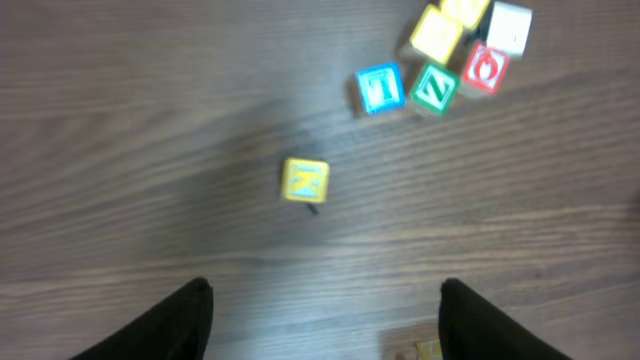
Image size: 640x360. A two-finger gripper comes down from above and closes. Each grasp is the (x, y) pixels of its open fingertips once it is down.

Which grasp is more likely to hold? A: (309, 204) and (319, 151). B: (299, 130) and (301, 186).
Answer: A

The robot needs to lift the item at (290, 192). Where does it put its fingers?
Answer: [[269, 171], [336, 181]]

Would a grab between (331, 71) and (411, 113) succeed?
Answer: No

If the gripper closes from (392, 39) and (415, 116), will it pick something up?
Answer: No

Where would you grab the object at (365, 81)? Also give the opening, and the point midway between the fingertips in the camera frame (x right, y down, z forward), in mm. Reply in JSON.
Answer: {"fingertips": [[359, 44], [386, 138]], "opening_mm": 74, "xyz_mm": [41, -69, 253]}

